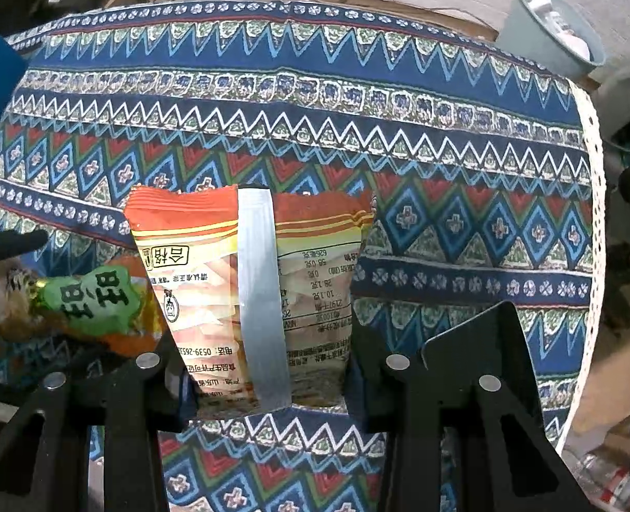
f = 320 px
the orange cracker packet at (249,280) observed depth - 0.07 meters.
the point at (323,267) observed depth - 0.08 meters.
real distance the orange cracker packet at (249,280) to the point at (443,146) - 0.20 meters.
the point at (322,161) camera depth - 0.21 meters.
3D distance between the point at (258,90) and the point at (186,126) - 0.06 meters.
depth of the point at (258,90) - 0.22 meters.
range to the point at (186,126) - 0.21 meters.
